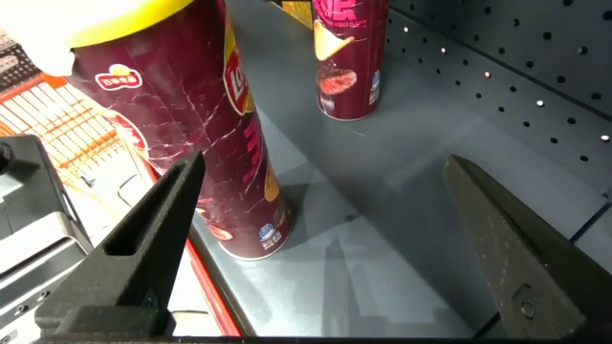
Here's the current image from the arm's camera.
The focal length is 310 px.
- What is the depth value of the point at 114,254?
(A) 0.076 m (B) 0.160 m
- A
- How far into the scene is the point at 334,24, counting from the camera?
(A) 0.246 m (B) 0.119 m
- A
- what is distance of the point at 121,284 to the camera
(A) 0.107 m (B) 0.276 m (C) 0.066 m (D) 0.172 m
- C
- What is the true 3D distance from the point at 67,267 to the point at 334,24?
(A) 0.501 m (B) 0.310 m (C) 1.304 m (D) 0.808 m
- A
- Which lies at a shorter distance from the camera: the point at 67,267 or the point at 252,291?
(A) the point at 67,267 (B) the point at 252,291
- B
